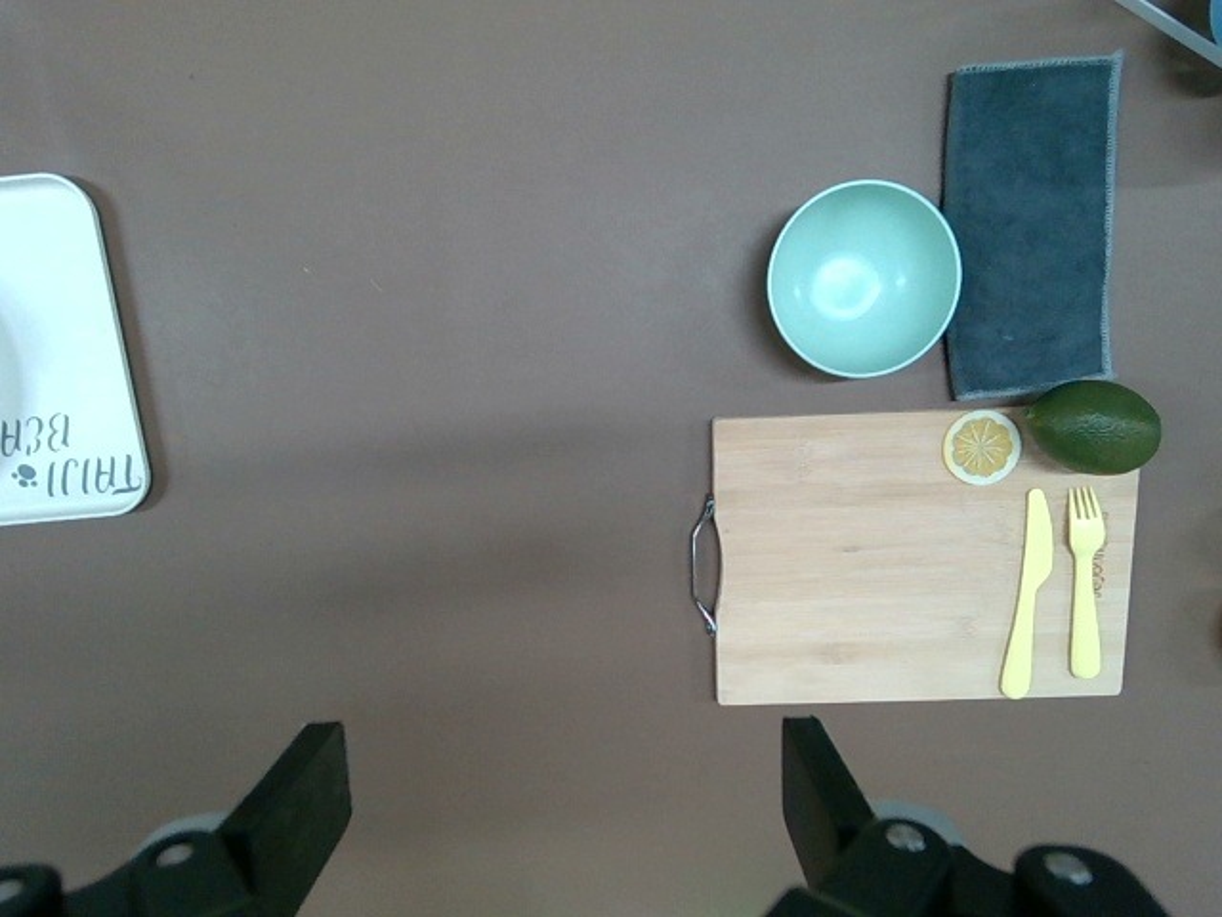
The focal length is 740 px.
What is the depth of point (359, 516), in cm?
59.6
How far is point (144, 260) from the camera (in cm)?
56.7
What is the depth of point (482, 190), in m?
0.551
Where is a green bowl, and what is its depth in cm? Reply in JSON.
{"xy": [863, 268], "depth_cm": 54.5}
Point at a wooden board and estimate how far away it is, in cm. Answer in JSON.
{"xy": [871, 568], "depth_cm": 58.5}
